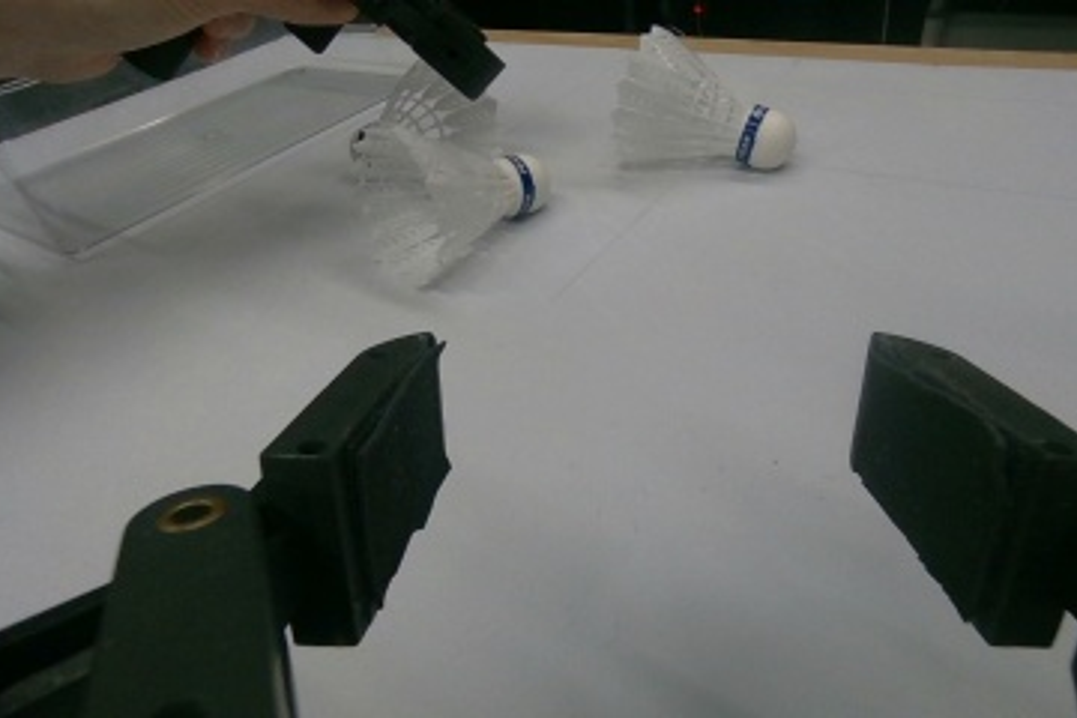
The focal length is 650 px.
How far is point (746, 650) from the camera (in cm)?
13.6
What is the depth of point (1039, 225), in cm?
24.5
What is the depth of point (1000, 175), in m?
0.28
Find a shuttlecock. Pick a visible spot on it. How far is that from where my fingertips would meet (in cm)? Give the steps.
Where the fingertips would meet: at (648, 396), depth ≈ 11.2 cm
Shuttlecock: at (447, 189), depth ≈ 25.4 cm
Forward = object depth - fingertip depth = 25.4 - 11.2 = 14.2 cm
Right of the fingertips ≈ -6.7 cm
Down from the fingertips ≈ -7.2 cm
Straight-line distance = √(forward² + right² + down²) = √(14.2² + (-6.7)² + (-7.2)²) = 17.3 cm
